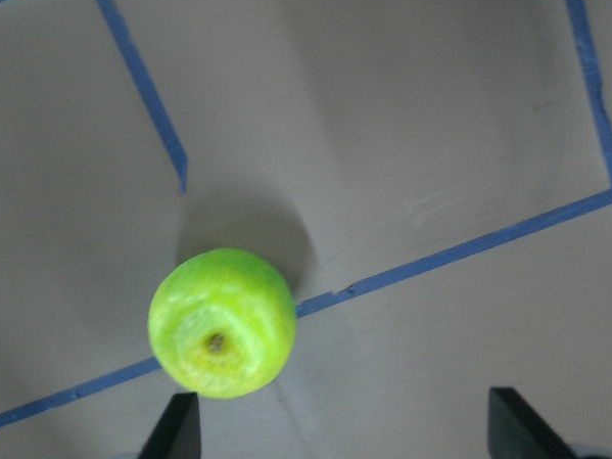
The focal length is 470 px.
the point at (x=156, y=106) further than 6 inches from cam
Yes
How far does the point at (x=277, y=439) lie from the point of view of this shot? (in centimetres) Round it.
34 centimetres
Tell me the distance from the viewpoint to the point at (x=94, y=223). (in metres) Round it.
0.29 metres
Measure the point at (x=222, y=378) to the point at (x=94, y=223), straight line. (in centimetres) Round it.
13 centimetres
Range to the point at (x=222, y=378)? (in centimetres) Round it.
25 centimetres
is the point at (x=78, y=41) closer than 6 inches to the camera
No
